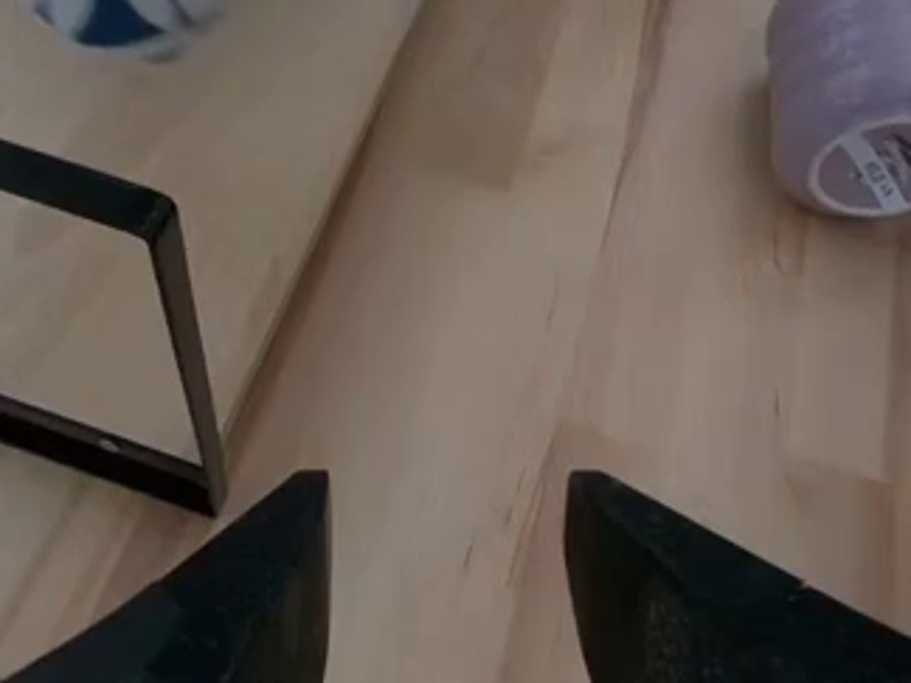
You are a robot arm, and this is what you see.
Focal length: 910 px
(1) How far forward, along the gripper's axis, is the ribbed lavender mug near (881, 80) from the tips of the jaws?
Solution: 29.0 centimeters
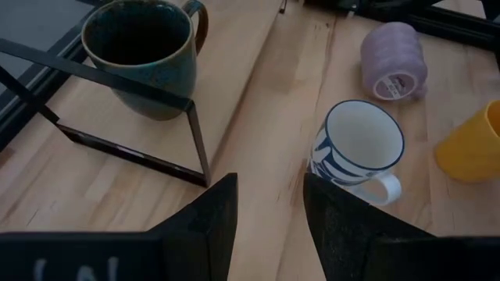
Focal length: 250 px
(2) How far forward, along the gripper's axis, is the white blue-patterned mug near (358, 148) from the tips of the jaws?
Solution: 14.2 centimeters
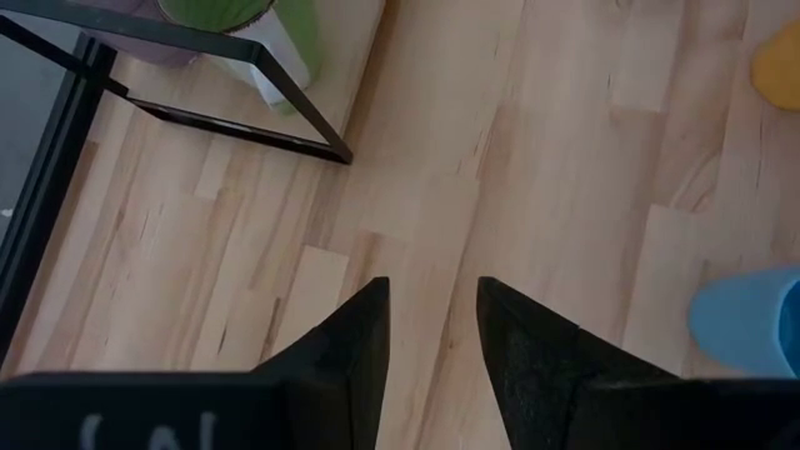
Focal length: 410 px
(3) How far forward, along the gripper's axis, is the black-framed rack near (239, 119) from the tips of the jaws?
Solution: 24.6 centimeters
